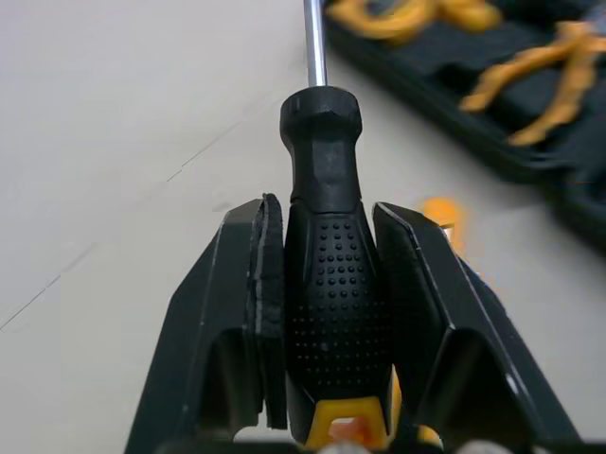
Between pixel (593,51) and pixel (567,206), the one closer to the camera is pixel (567,206).
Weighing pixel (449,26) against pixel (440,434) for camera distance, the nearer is pixel (440,434).
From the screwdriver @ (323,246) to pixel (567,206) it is 19.5 cm.
